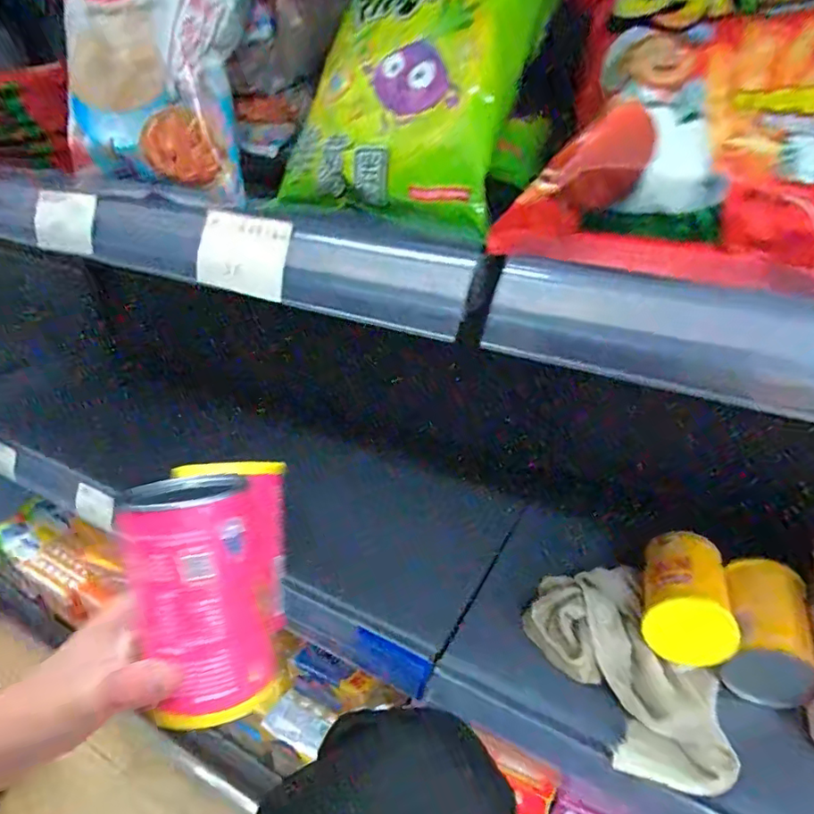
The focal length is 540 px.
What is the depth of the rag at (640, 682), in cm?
47.6
